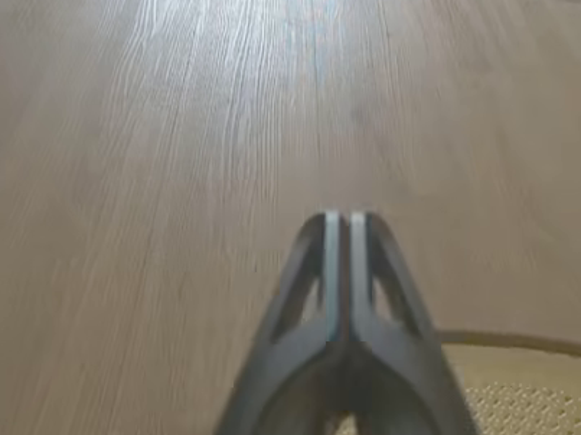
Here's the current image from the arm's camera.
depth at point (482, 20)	115.6 centimetres
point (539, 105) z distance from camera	97.7 centimetres
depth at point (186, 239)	74.5 centimetres
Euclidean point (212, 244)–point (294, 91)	30.2 centimetres
